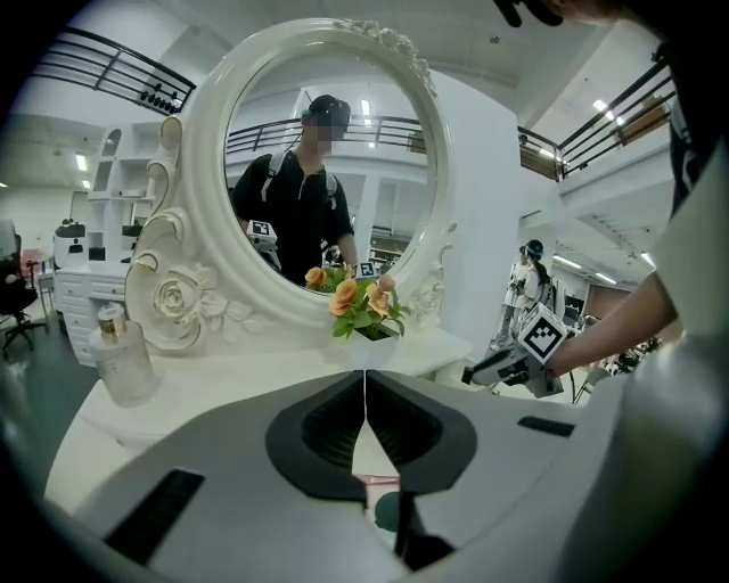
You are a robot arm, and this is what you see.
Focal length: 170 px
(1) In the actual world, the surface at <345, 179> is how far from the surface at <429, 351> in millimetres?
Solution: 3056
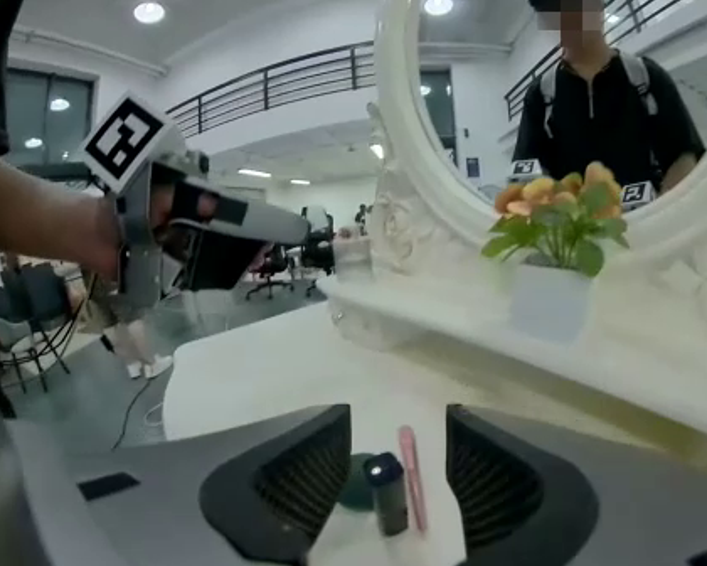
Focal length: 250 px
(2) In the actual world, the surface at <418, 238> is how far from the surface at <440, 324> in millimetres?
Solution: 190
